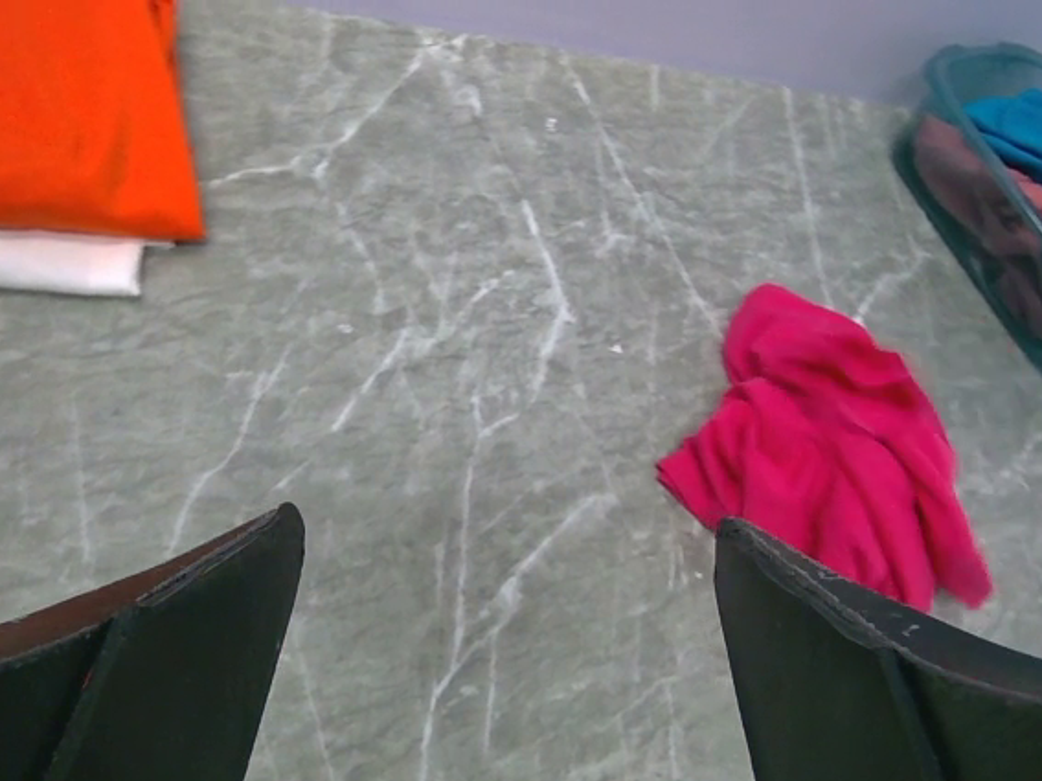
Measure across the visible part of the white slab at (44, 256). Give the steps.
Actual size ≈ 3.1 cm
Edge pixels: (42, 292), (47, 231)
Size in pixels = √((47 − 42)² + (292 − 231)²) = 61 px
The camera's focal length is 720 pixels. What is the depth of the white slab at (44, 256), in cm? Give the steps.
Distance from the camera = focal length × actual size ÷ size in pixels = 720 × 3.1 ÷ 61 = 36.6 cm
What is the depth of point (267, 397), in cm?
38.8
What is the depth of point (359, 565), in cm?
36.8
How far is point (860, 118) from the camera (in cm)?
71.7
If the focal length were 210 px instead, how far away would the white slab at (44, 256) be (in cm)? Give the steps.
Distance from the camera = focal length × actual size ÷ size in pixels = 210 × 3.1 ÷ 61 = 10.7 cm
